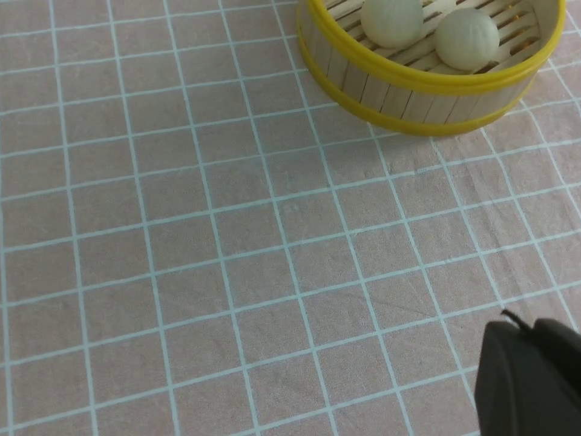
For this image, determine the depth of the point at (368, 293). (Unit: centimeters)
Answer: Somewhere near 39.5cm.
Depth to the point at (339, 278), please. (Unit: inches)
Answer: 15.7in or so.
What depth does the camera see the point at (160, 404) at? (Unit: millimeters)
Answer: Roughly 350mm.
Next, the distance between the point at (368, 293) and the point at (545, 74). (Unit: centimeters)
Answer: ~28.7cm
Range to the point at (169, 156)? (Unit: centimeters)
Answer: Its depth is about 43.0cm.
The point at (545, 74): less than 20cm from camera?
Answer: No.
